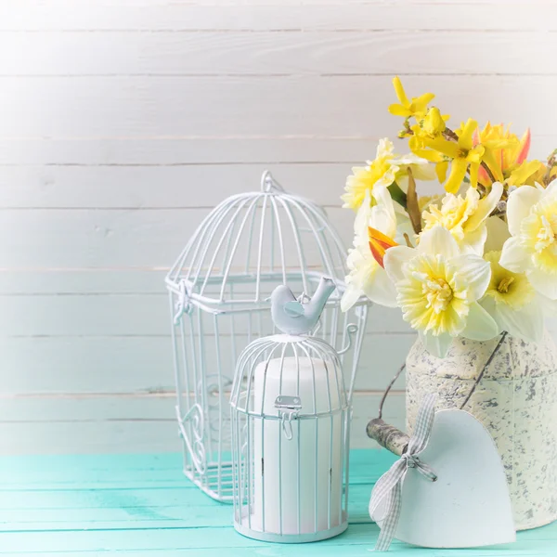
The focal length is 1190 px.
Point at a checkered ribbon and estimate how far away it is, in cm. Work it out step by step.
Position in the image: (399, 471)
Opposite edges: (375, 549), (434, 396)
Apparent size = sqrt((434 - 375)^2 + (549 - 396)^2) = 164 px
Physical size: about 12.6 cm
Depth = focal length * physical size / apparent size = 1190 * 12.6 / 164 = 91.4 cm
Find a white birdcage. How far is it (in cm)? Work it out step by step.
Position in the image: (241, 308)
Opposite edges: (186, 472), (289, 194)
Apparent size = sqrt((289 - 186)^2 + (472 - 194)^2) = 296 px
Physical size: about 28.4 cm
Depth = focal length * physical size / apparent size = 1190 * 28.4 / 296 = 114.2 cm
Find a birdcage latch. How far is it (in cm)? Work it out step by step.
Position in the image: (288, 412)
Opposite edges: (288, 396), (288, 439)
Apparent size = 439 - 396 = 43 px
Physical size: about 3.3 cm
Depth = focal length * physical size / apparent size = 1190 * 3.3 / 43 = 91.3 cm
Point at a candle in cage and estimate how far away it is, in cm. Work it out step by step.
Position in the image: (299, 456)
Opposite edges: (297, 359), (297, 532)
Apparent size = 532 - 359 = 173 px
Physical size: about 13.7 cm
Depth = focal length * physical size / apparent size = 1190 * 13.7 / 173 = 94.2 cm
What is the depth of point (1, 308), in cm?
116.2
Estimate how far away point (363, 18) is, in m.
1.15
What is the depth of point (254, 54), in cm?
114.8
